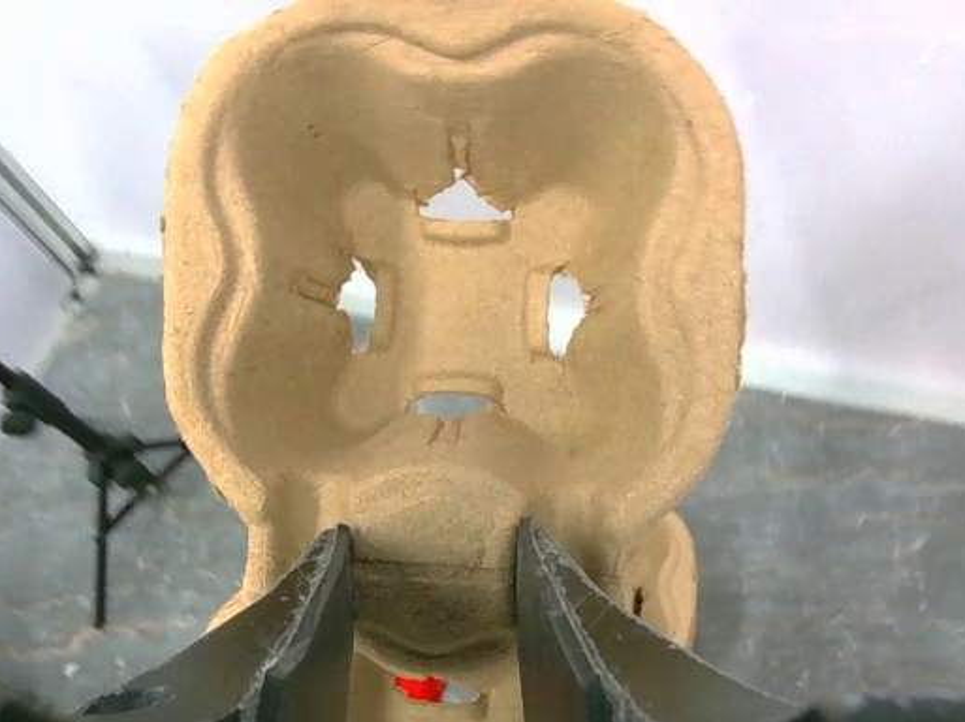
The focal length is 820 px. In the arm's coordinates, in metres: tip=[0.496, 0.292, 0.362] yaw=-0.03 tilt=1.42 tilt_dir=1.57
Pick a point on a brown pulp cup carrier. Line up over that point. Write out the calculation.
Brown pulp cup carrier: at (369, 98)
Where the gripper would land: (436, 545)
Error right in the image: about -0.003 m
Error up in the image: about 0.078 m
Image right, in the arm's axes = (cos(yaw), sin(yaw)) = (cos(-0.03), sin(-0.03)) = (1.000, -0.030)
Image up, in the arm's axes = (-sin(yaw), cos(yaw)) = (0.030, 1.000)
Move = error right * image right + error up * image up = -0.003 * (1.000, -0.030) + 0.078 * (0.030, 1.000) = (-0.001, 0.078) m
New position = tip + move = (0.496, 0.292) + (-0.001, 0.078) = (0.495, 0.370) m
Length of the move = sqrt((-0.001)^2 + 0.078^2) = 0.078 m
Lined up already (within 0.02 m)? 0.078 >= 0.02, so no
